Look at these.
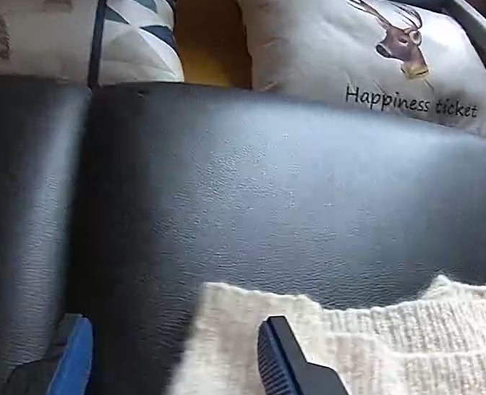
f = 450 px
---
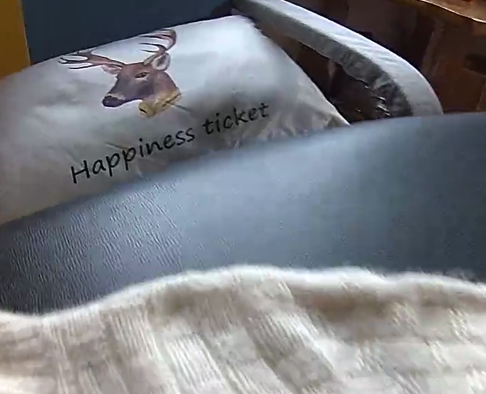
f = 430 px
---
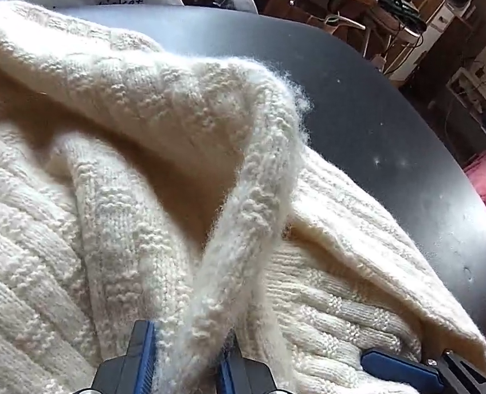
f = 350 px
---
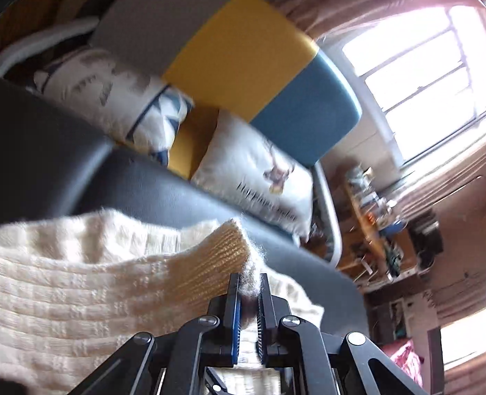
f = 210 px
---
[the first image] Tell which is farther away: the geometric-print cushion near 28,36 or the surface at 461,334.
Given the geometric-print cushion near 28,36 and the surface at 461,334, the farther one from the lens is the geometric-print cushion near 28,36.

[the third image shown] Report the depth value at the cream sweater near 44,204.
The cream sweater near 44,204 lies at roughly 14.4 cm from the camera.

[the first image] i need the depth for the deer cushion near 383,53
The deer cushion near 383,53 lies at roughly 65.8 cm from the camera.

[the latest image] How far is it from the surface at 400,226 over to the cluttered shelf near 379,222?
In the real scene, the surface at 400,226 and the cluttered shelf near 379,222 are separated by 53.4 cm, point to point.

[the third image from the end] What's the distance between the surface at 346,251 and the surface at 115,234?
The actual distance between the surface at 346,251 and the surface at 115,234 is close to 13.8 cm.

